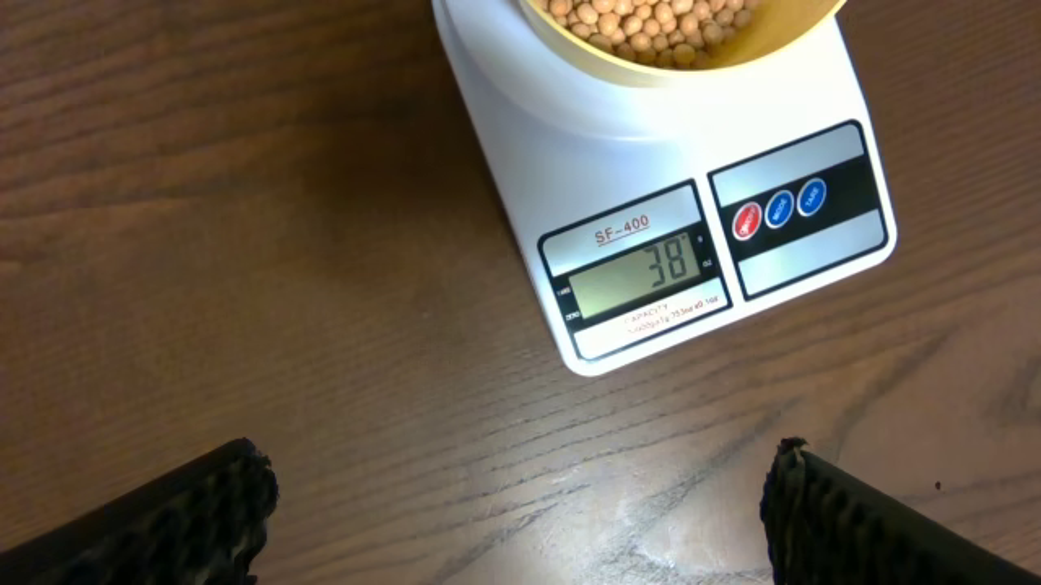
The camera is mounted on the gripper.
To tow the bowl at (x=786, y=30) toward the nearer side edge of the picture, do you pull it right?
[a] no
[b] yes
b
After mirroring the image top-to-bottom, is the bowl at (x=786, y=30) on the right or left side?
[a] right
[b] left
a
